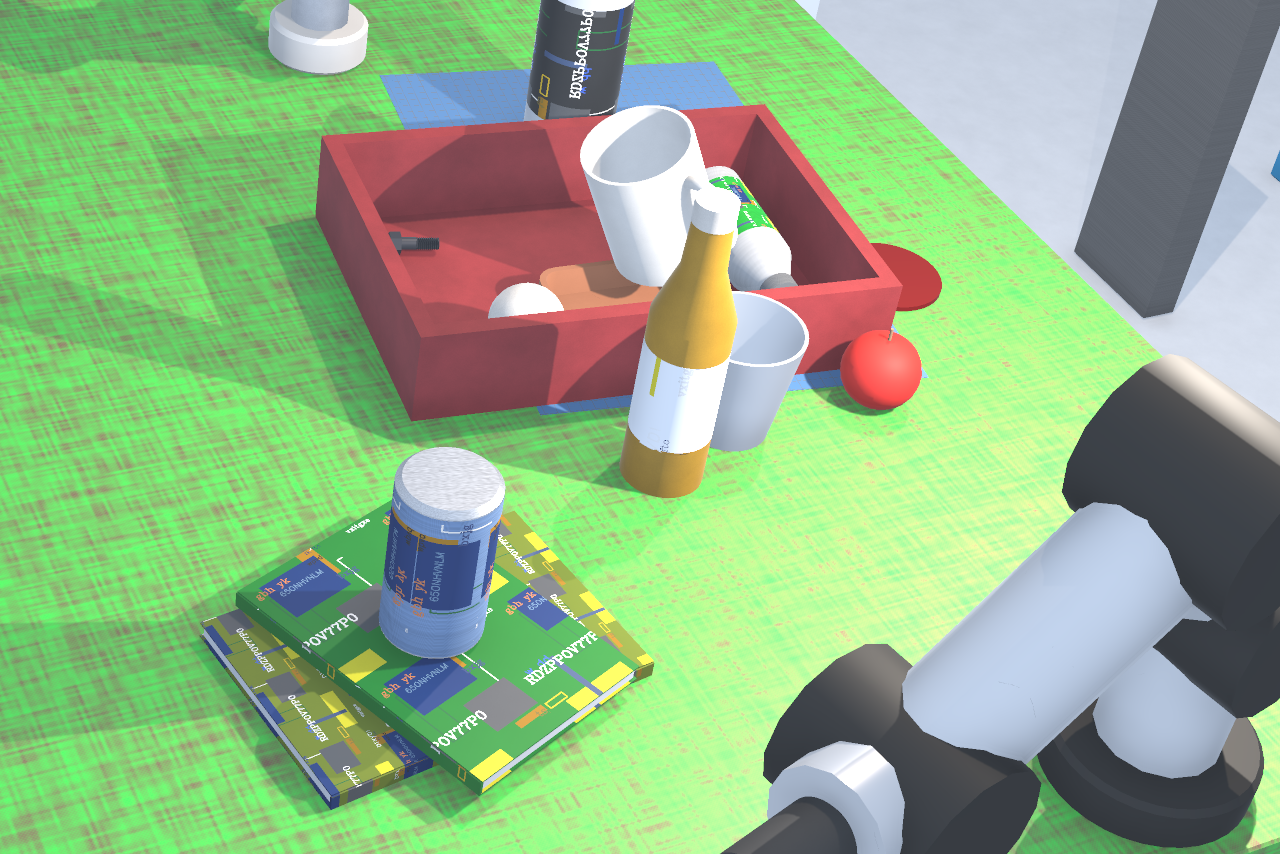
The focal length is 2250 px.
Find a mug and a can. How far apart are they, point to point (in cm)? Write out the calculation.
Mug: at (649, 205), depth ≈ 165.1 cm
Can: at (440, 552), depth ≈ 132.8 cm
Gap across the image ≈ 26.7 cm
Depth gap = 165.1 - 132.8 = 32.3 cm
Straight-line distance = sqrt(gap across the image^2 + depth gap^2) = sqrt(26.7^2 + 32.3^2) = 41.9 cm
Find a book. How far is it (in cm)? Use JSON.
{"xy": [442, 699], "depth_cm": 136.3}
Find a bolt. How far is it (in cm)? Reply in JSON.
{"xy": [413, 242], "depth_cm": 174.9}
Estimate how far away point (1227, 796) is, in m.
1.387
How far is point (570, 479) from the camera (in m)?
1.579
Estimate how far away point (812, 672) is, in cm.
146.6
